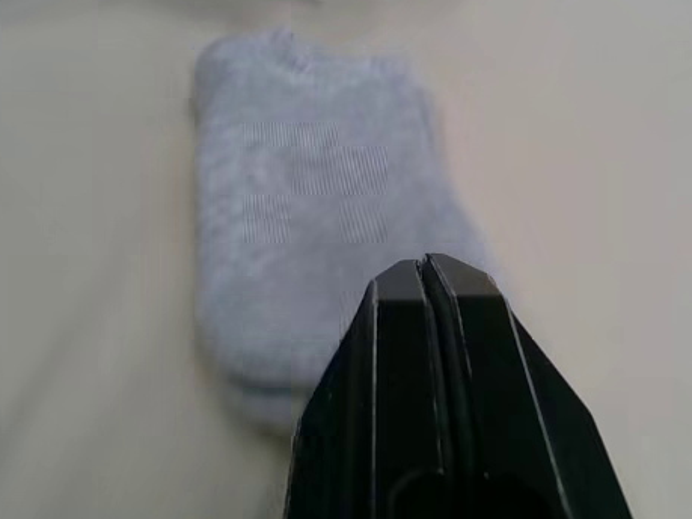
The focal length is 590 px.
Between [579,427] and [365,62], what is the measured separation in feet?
0.612

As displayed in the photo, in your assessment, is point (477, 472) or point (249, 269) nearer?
point (477, 472)

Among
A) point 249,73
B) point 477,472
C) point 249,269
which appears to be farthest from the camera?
point 249,73

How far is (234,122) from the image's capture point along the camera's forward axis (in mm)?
183

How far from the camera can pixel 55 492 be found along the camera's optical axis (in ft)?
0.494

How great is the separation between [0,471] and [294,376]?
0.084 m

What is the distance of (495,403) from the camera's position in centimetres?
6.2

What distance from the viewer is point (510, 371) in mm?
66

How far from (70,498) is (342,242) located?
0.089 m

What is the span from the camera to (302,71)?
0.712 feet

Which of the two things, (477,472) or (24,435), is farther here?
(24,435)

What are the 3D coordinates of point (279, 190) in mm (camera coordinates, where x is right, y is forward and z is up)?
(-18, 163, 19)

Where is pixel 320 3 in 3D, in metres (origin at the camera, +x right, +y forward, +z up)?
(-0.014, 0.300, 0.133)

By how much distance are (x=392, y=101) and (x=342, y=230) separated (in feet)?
0.241

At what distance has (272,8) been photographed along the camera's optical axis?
0.297 meters

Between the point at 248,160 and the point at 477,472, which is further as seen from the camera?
the point at 248,160

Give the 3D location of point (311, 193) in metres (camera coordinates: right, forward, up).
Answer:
(-0.009, 0.162, 0.018)

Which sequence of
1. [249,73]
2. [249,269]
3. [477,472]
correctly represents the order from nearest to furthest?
1. [477,472]
2. [249,269]
3. [249,73]

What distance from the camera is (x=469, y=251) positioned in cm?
15.2

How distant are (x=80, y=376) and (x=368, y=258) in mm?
87

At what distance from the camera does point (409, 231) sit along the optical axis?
152mm

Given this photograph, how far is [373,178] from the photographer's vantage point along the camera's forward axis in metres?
0.165
